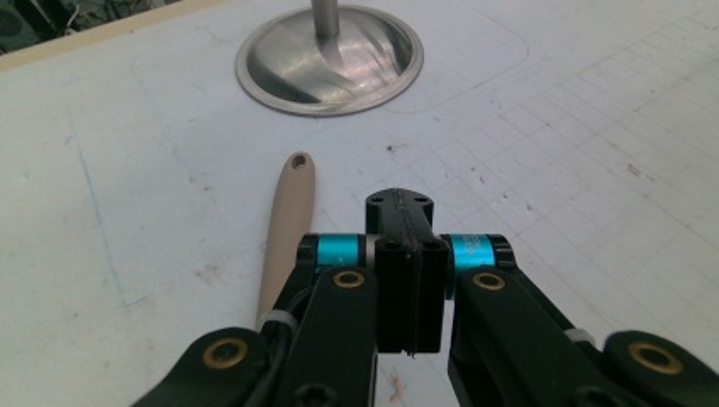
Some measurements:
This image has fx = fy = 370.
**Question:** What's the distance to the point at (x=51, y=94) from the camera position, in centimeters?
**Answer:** approximately 28 cm

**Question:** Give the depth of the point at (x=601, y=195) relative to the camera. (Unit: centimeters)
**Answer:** approximately 21 cm

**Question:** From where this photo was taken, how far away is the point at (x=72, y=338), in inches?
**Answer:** approximately 7 in

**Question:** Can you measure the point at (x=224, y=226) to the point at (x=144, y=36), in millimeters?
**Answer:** approximately 228 mm

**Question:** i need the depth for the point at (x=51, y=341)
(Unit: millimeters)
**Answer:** approximately 172 mm

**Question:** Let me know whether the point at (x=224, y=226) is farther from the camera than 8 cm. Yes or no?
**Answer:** yes

